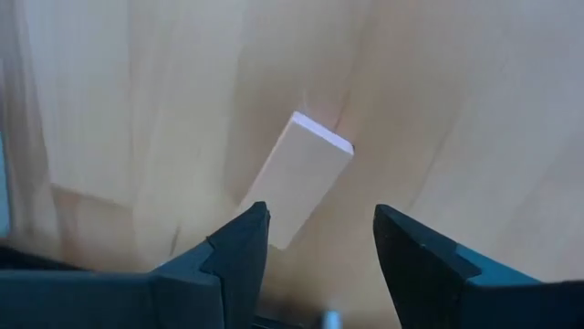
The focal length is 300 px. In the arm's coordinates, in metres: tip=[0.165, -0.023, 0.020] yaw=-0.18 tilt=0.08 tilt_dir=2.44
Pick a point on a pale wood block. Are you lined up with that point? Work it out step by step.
Pale wood block: at (301, 179)
Going straight down, the gripper lands at: (321, 190)
Offset right in the picture ≈ -0.009 m
Offset up in the picture ≈ 0.004 m
Picture right, in the arm's axes = (cos(yaw), sin(yaw)) = (cos(-0.18), sin(-0.18)) = (0.984, -0.179)
Picture up, in the arm's axes = (-sin(yaw), cos(yaw)) = (0.179, 0.984)
Move = offset right × picture right + offset up × picture up = -0.009 × (0.984, -0.179) + 0.004 × (0.179, 0.984) = (-0.008, 0.006) m
Goal = tip + move = (0.165, -0.023) + (-0.008, 0.006) = (0.157, -0.017) m
Length of the move = √((-0.008)² + 0.006²) = 0.010 m
Lined up (within 0.02 m)? 0.010 < 0.02, so yes
